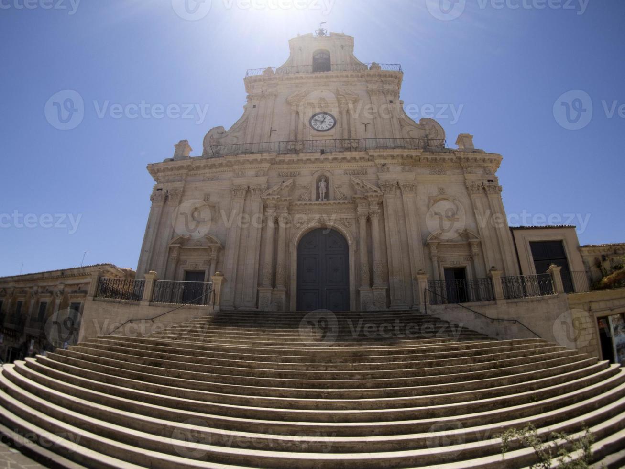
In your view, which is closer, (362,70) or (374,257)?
(374,257)

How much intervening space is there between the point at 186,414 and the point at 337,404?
8.41 feet

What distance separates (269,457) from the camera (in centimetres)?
409

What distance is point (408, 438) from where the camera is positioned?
4414 millimetres

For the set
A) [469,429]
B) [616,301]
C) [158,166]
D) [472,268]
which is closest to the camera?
[469,429]

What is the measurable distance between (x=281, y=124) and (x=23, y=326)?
25.1 metres

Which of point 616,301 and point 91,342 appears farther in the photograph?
point 616,301

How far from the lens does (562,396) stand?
572 cm

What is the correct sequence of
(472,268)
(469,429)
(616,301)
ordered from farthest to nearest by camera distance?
(472,268), (616,301), (469,429)

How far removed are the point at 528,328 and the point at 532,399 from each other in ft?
15.4

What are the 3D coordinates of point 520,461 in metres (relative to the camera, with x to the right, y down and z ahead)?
(2.85, 3.09, 4.07)

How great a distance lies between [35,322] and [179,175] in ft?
55.6

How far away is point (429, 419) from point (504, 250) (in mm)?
11867

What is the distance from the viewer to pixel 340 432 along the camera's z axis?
180 inches

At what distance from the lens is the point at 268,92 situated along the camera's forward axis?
62.7ft

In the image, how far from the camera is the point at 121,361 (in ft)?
23.4

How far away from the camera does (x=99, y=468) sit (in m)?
4.20

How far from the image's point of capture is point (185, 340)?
8859 mm

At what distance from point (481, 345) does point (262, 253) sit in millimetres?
10122

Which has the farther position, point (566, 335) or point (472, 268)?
point (472, 268)

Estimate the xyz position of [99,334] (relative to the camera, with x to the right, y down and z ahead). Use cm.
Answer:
(-826, 389, 1156)

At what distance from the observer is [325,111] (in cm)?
1848

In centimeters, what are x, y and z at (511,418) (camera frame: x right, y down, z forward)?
(338, 313, 505)
